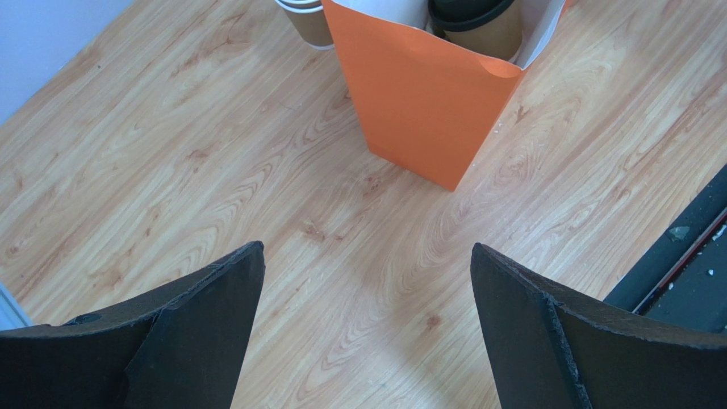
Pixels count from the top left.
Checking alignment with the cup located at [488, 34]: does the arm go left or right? Right.
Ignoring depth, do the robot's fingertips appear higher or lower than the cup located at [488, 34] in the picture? Lower.
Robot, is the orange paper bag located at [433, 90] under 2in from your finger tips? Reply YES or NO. NO.
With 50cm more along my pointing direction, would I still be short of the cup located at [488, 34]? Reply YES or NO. NO.
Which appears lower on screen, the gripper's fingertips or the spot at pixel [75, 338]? The spot at pixel [75, 338].
